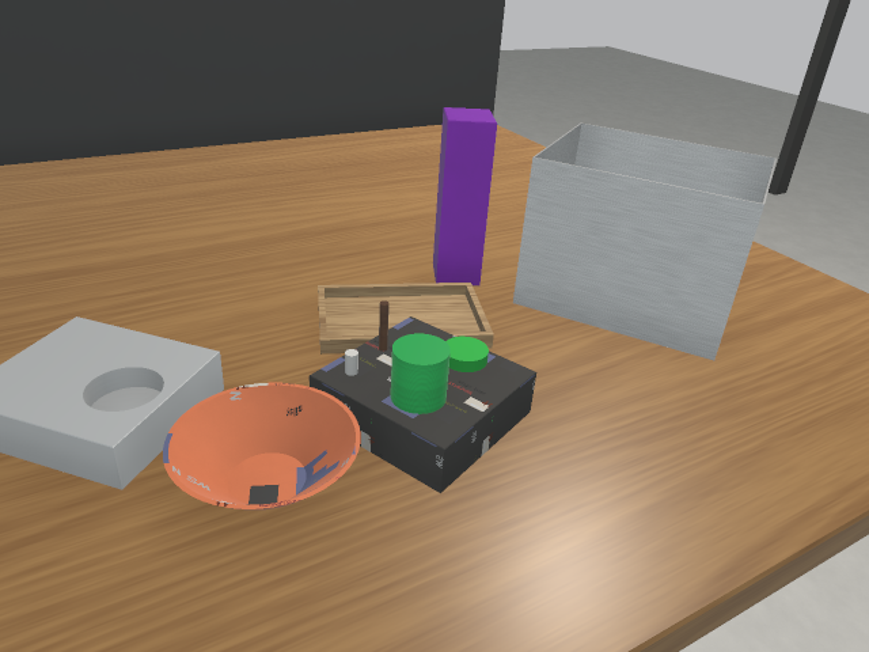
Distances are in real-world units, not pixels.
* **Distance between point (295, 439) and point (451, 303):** 23 centimetres
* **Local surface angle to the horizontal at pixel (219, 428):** 46°
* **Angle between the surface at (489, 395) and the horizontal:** 0°
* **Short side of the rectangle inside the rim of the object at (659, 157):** 14 centimetres
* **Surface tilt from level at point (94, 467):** 90°
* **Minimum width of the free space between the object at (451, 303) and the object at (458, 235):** 2 centimetres
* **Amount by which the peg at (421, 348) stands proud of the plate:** 4 centimetres
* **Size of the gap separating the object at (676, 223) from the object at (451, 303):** 4 centimetres
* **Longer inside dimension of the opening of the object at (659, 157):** 18 centimetres
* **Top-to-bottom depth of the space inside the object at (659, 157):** 14 centimetres
